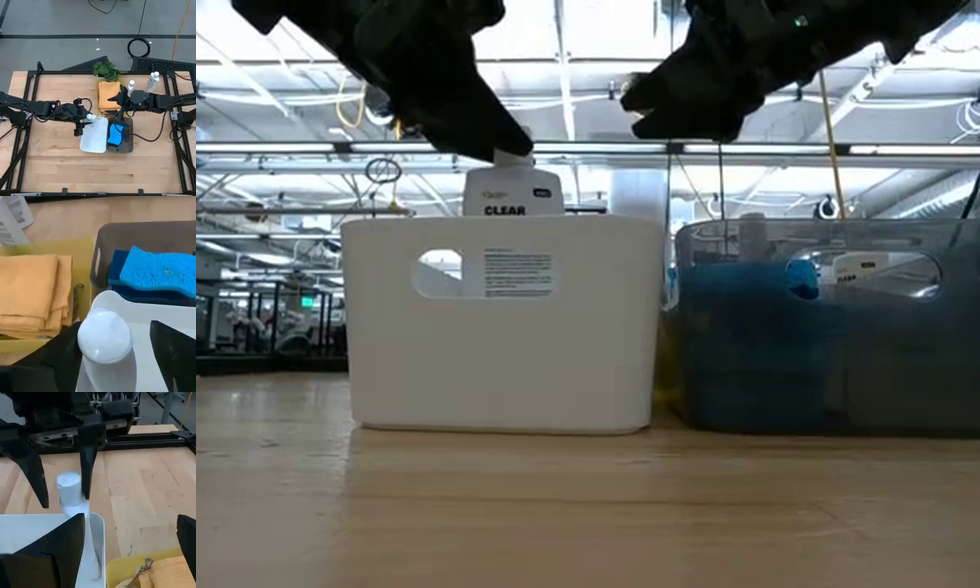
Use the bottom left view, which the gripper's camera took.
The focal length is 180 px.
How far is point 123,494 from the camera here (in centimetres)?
43.1

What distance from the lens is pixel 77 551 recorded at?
0.088 metres

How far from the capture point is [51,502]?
424 millimetres

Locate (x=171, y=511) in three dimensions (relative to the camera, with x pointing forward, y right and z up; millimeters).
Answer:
(385, 166, -48)

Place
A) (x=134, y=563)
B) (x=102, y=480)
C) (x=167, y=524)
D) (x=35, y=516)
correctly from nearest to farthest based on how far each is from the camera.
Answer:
(x=134, y=563) < (x=35, y=516) < (x=167, y=524) < (x=102, y=480)

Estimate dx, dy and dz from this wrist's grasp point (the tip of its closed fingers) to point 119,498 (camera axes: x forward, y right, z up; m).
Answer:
(0.315, 0.029, -0.001)

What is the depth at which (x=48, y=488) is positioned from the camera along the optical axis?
0.460 meters

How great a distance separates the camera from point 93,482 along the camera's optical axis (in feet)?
1.545

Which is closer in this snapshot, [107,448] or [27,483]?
[27,483]

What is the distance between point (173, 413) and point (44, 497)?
11.249 feet

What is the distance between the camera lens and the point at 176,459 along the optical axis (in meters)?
0.535

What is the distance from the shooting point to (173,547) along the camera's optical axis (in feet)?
1.048

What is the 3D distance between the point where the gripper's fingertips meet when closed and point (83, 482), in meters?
0.099

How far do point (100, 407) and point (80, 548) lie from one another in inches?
6.24

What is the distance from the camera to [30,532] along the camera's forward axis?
0.324 metres

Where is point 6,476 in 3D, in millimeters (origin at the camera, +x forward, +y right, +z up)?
(502, -245, 36)

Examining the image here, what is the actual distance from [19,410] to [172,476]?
41.0cm

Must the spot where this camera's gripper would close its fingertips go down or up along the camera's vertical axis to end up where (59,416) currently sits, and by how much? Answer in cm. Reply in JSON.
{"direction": "up", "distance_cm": 9.7}

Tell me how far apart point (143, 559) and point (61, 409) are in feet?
0.715

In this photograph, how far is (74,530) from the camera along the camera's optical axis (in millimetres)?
84

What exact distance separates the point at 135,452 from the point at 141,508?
244 mm

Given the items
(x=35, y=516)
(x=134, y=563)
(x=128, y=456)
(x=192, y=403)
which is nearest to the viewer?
(x=134, y=563)

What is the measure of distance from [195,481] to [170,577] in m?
0.329

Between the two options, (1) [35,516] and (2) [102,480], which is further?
(2) [102,480]

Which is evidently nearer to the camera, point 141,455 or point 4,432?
point 4,432

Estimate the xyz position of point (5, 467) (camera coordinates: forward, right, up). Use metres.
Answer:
(0.535, -0.265, 0.065)

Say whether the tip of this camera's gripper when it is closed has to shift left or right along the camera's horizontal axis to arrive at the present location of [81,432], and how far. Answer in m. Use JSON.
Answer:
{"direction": "left", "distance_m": 0.038}
